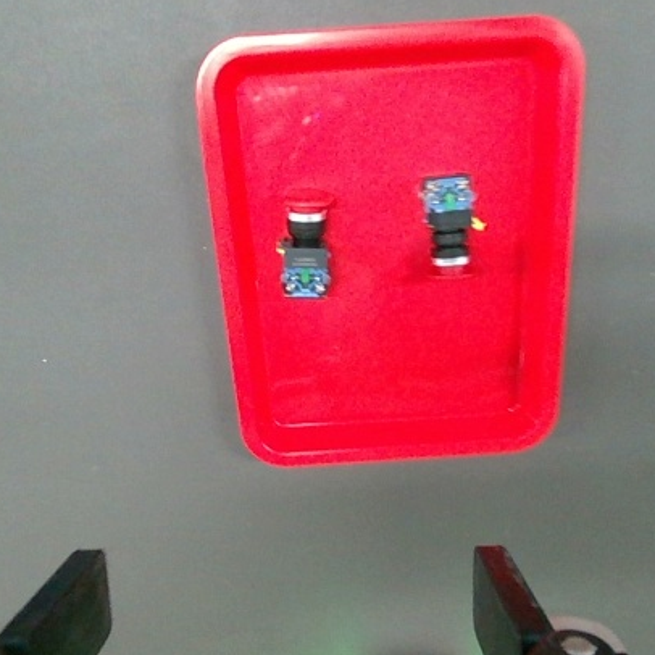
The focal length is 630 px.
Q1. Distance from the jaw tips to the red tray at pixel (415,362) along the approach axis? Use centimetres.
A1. 36.8 centimetres

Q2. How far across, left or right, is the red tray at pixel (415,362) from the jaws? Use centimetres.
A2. right 8.0 centimetres

